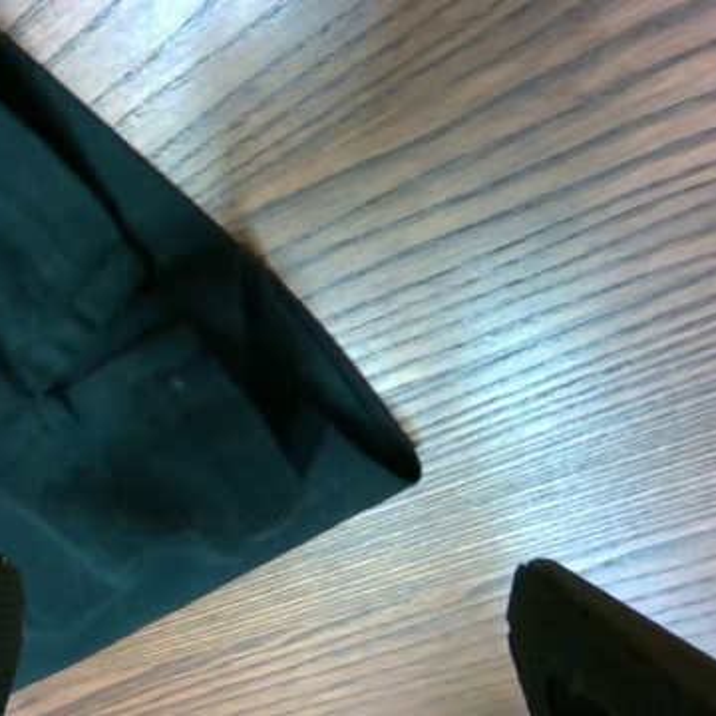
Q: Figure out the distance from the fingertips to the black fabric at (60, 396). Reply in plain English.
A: The gap between the jaw tips and the black fabric at (60, 396) is about 9.1 cm.
